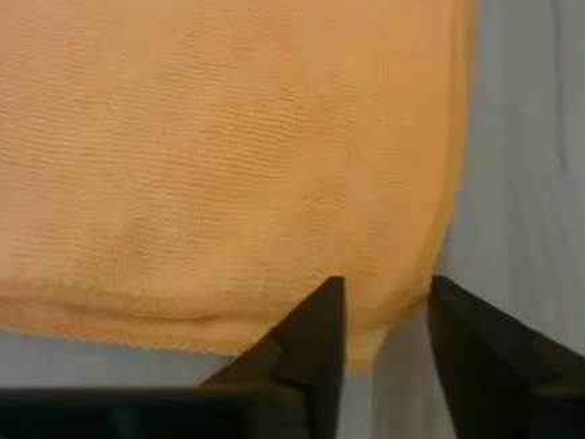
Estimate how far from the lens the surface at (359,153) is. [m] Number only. 0.146
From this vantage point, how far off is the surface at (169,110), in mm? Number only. 148
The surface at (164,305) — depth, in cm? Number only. 13.4
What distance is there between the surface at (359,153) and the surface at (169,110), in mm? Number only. 63
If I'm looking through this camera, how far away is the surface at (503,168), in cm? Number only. 15.8
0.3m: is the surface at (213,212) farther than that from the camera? No.
